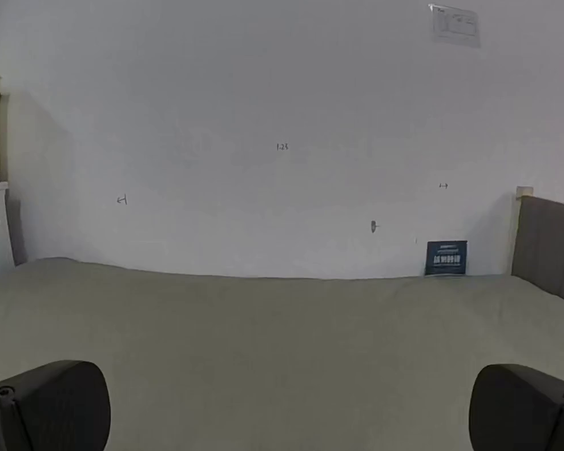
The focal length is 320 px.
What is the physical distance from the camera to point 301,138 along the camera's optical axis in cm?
109.9

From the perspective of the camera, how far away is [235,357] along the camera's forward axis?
2.149 ft

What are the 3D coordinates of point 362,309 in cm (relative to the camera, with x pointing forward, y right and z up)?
(88.3, 22.5, -23.9)

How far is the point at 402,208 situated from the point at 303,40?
2.317ft

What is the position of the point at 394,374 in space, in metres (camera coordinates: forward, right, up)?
(0.578, 0.219, -0.299)

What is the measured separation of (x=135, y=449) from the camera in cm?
38.5

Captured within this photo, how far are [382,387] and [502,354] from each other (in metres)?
0.30

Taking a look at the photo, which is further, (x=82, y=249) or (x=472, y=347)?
(x=82, y=249)

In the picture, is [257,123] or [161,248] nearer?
[257,123]

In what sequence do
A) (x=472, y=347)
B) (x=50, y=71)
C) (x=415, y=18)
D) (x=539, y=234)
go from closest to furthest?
(x=472, y=347) → (x=539, y=234) → (x=415, y=18) → (x=50, y=71)

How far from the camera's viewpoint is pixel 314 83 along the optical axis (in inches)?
41.59

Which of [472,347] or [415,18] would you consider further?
[415,18]

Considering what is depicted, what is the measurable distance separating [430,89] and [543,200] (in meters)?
0.58

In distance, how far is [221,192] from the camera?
115.0cm

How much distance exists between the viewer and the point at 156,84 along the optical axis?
3.553ft

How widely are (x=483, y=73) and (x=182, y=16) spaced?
3.869 ft

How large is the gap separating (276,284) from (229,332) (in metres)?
0.35

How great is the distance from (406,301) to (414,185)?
43.6cm

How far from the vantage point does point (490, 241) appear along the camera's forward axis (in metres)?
1.13

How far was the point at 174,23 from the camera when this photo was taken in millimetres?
1029

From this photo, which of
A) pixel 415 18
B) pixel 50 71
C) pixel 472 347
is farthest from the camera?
pixel 50 71

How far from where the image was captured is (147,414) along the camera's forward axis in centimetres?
46.4

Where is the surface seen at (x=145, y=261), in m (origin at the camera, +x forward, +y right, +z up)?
(1.222, -0.545, -0.149)
